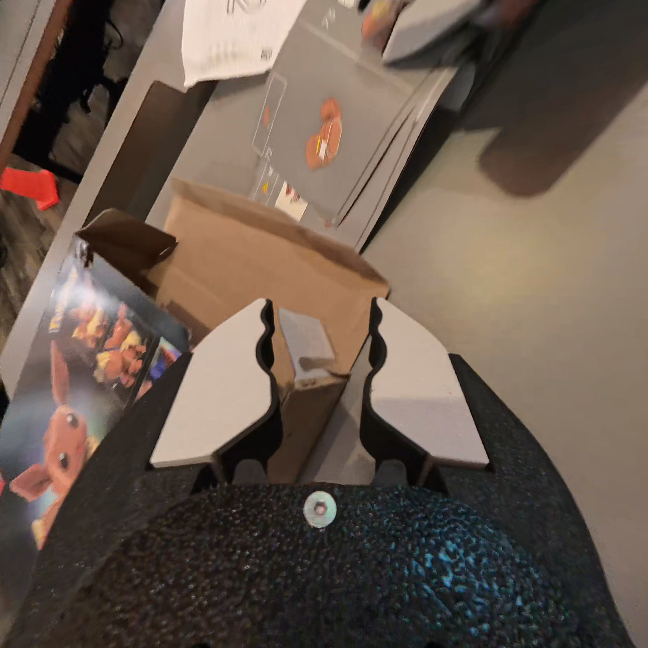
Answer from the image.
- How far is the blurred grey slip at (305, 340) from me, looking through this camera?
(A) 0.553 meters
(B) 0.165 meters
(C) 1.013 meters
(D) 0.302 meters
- B
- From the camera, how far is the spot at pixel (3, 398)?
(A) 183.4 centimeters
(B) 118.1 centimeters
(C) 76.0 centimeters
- B
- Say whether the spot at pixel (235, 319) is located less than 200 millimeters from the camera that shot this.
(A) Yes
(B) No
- A
